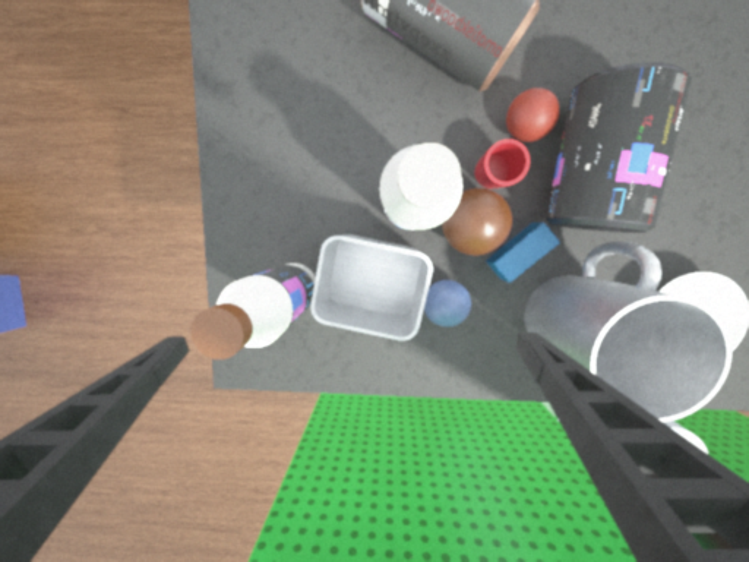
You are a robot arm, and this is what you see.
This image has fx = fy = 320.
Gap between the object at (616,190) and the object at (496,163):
2.7 cm
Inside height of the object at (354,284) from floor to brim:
6.5 cm
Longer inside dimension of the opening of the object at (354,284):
8.3 cm
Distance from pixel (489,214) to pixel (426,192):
11.2 cm
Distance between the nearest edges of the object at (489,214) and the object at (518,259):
1.0 cm
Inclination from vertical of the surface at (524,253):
90°
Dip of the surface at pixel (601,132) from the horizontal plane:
45°
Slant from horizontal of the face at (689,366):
90°
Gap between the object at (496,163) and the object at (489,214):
0.5 cm
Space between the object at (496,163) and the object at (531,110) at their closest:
1.2 cm
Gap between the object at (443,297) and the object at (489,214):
2.7 cm
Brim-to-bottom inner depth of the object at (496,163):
3.5 cm
